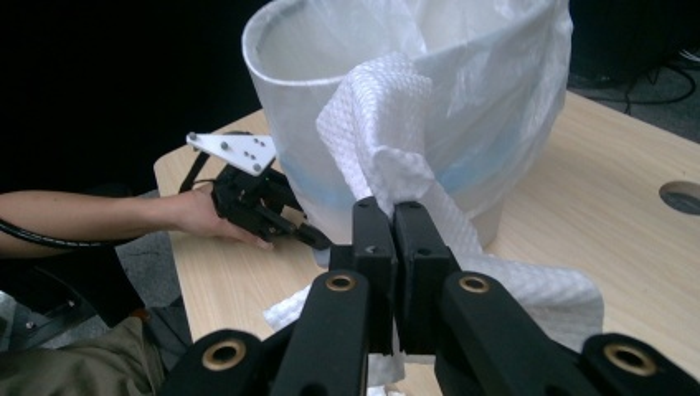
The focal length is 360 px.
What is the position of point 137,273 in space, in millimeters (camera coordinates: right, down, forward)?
(-799, 284, 1346)

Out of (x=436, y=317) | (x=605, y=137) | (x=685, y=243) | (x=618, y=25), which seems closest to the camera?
(x=436, y=317)

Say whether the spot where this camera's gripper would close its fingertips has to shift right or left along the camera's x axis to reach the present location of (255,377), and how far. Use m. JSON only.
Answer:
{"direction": "left", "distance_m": 0.023}

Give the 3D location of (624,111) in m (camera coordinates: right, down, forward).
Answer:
(1.104, -0.347, 1.428)

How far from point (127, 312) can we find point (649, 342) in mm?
711

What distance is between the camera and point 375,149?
0.366ft

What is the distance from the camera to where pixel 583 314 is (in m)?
0.099

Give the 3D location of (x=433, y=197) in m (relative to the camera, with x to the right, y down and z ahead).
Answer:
(0.030, 0.000, 0.128)

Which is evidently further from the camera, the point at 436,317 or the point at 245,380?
the point at 436,317

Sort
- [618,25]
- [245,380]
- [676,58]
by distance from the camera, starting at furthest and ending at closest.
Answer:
1. [676,58]
2. [618,25]
3. [245,380]

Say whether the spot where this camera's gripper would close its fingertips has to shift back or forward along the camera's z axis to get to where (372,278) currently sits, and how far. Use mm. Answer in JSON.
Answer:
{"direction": "back", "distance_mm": 35}

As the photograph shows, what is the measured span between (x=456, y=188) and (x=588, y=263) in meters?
0.201

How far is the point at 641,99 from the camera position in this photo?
57.21 inches

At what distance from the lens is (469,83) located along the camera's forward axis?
0.657 ft

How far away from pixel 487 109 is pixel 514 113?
3.0cm

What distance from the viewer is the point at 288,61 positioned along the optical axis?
316mm

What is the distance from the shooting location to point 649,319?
0.988ft

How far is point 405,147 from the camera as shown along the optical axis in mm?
132

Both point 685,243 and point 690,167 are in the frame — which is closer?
point 685,243

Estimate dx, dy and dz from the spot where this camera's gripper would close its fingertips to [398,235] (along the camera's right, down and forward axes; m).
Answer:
(0.004, 0.003, -0.020)

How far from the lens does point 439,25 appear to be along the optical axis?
342 mm

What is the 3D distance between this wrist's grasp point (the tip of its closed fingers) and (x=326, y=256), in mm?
297

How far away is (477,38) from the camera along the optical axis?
0.193 metres

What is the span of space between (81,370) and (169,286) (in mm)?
942

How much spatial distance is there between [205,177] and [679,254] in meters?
0.588

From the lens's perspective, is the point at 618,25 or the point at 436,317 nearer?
the point at 436,317

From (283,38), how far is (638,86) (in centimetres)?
179.0
